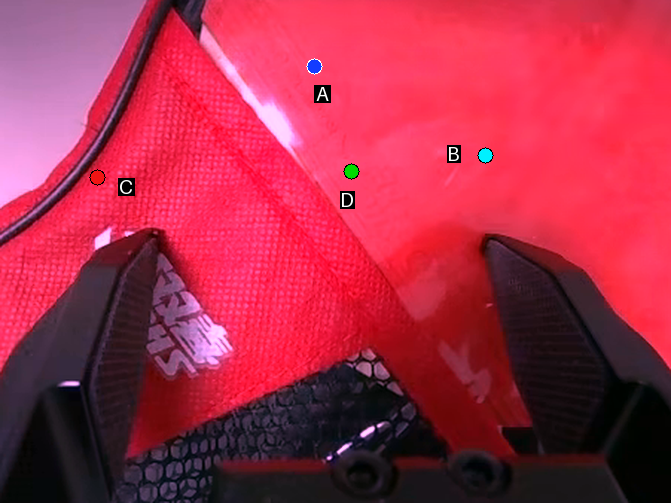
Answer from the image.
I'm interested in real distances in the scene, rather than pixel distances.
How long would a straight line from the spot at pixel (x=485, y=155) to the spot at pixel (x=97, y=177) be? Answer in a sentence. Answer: They're about 83 mm apart.
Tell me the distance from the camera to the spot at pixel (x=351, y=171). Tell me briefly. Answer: 125 mm, roughly.
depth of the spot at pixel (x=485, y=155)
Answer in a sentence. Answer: I'd estimate 128 mm.
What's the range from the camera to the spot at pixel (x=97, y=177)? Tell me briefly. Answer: About 121 mm from the camera.
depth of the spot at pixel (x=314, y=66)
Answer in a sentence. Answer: I'd estimate 123 mm.
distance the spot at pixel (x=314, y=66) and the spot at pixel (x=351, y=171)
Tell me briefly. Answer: Approximately 24 mm.
